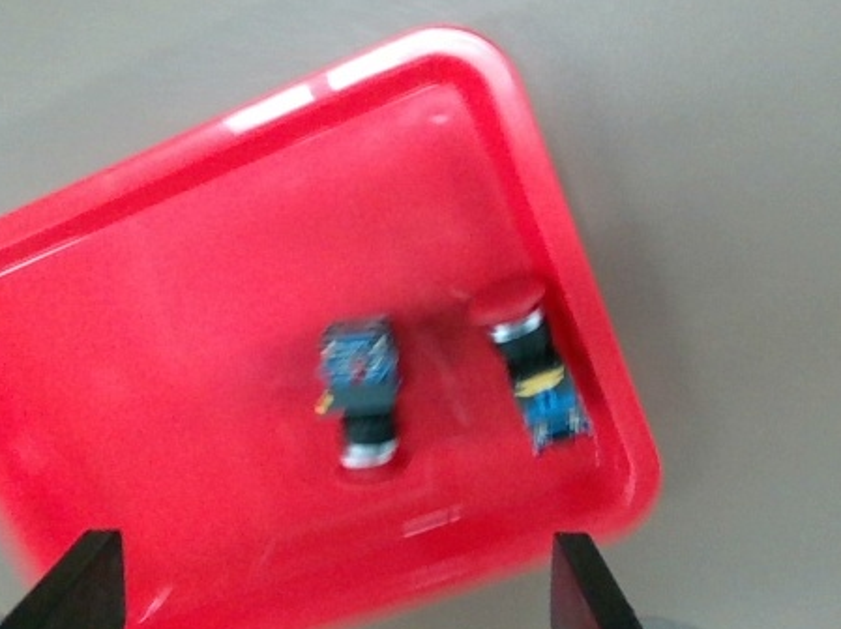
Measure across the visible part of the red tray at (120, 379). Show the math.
Physical size ~ 25.8 cm
Edge pixels: (168, 140), (377, 610)
Size in pixels = sqrt((377 - 168)**2 + (610 - 140)**2) = 514 px
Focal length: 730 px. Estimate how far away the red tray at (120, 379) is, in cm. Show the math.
Depth = focal length * physical size / size in pixels = 730 * 25.8 / 514 = 36.6 cm
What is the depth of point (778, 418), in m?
0.377
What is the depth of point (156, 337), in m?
0.382
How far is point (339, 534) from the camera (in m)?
0.404
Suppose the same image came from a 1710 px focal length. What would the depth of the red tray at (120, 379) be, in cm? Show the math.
Depth = focal length * physical size / size in pixels = 1710 * 25.8 / 514 = 85.8 cm
